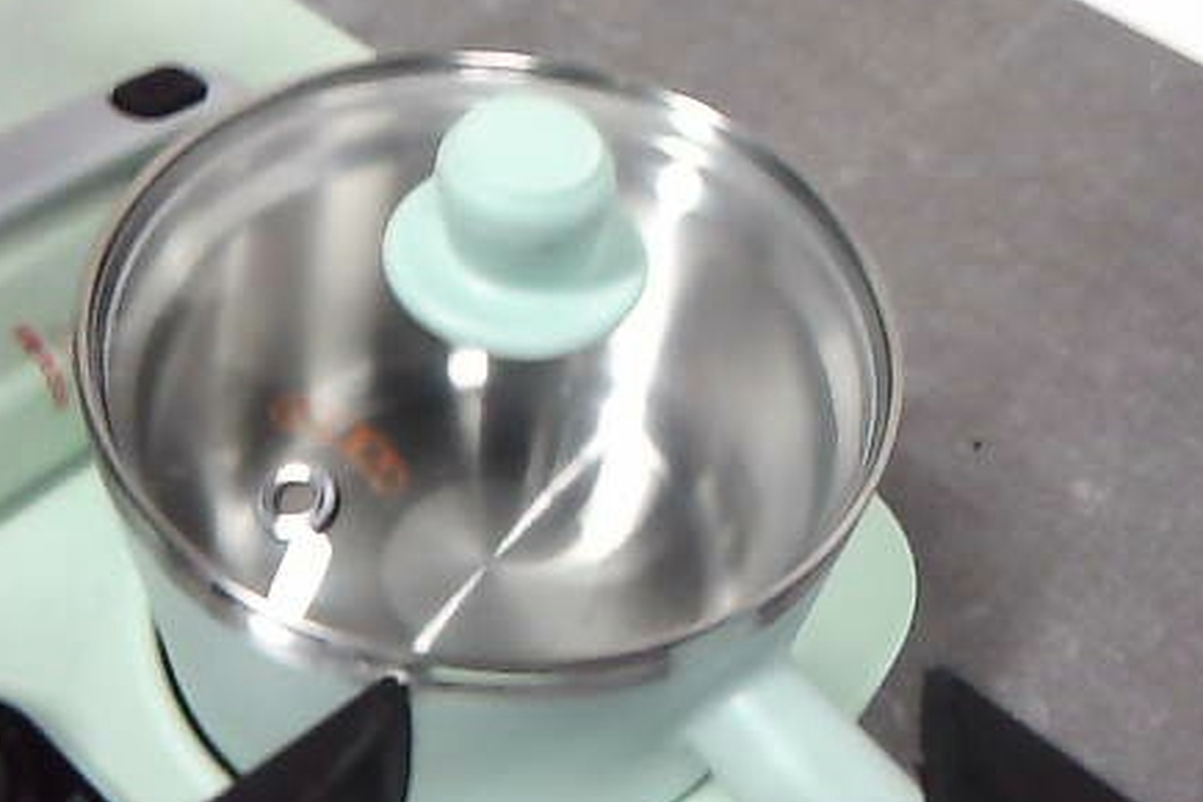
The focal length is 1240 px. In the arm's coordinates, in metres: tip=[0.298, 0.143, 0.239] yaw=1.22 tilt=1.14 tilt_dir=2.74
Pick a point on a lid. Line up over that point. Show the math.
Lid: pixel (510, 228)
Where the gripper would land: below the image
Gap right in the image ≈ -0.025 m
Gap up in the image ≈ 0.105 m
Image right, in the arm's axes = (cos(yaw), sin(yaw)) = (cos(1.22), sin(1.22)) = (0.344, 0.939)
Image up, in the arm's axes = (-sin(yaw), cos(yaw)) = (-0.939, 0.344)
Move = gap right × image right + gap up × image up = -0.025 × (0.344, 0.939) + 0.105 × (-0.939, 0.344) = (-0.107, 0.013) m
Goal = tip + move = (0.298, 0.143) + (-0.107, 0.013) = (0.191, 0.156) m
Distance to move = √((-0.107)² + 0.013²) = 0.108 m
Lined up already (within 0.02 m)? 0.108 ≥ 0.02, so no
